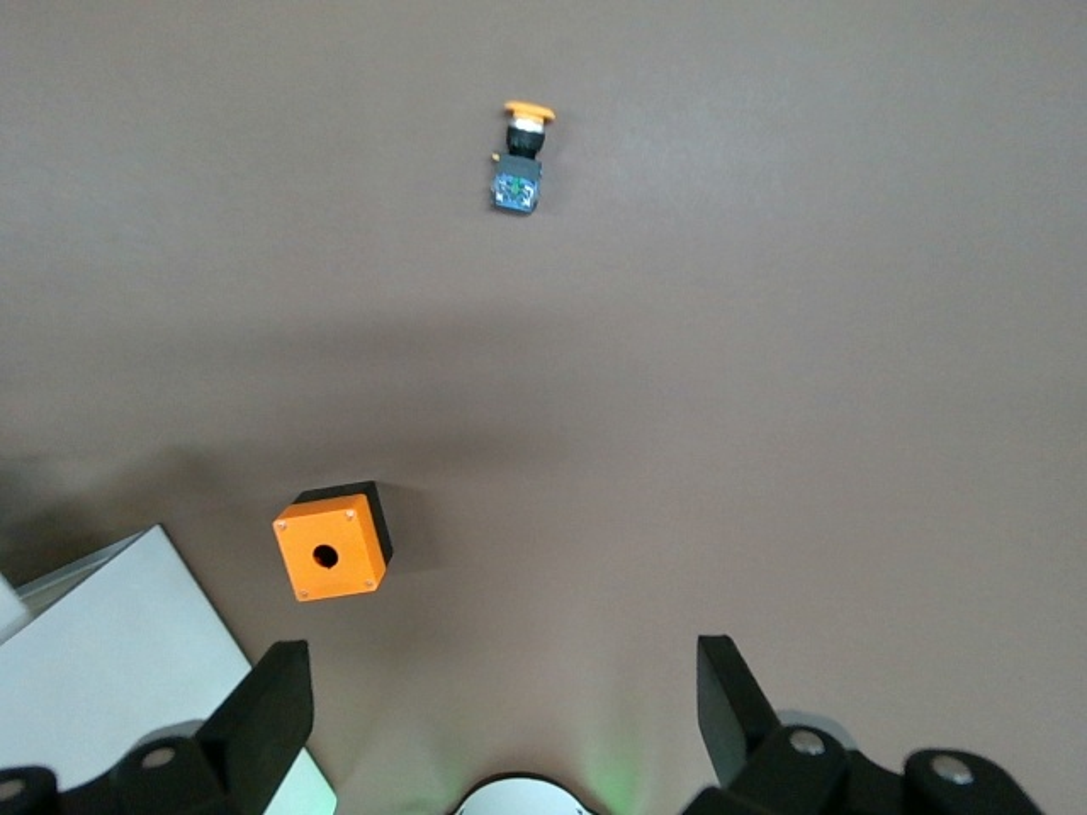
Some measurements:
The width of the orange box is 0.09 meters.
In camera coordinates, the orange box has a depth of 0.54 meters.
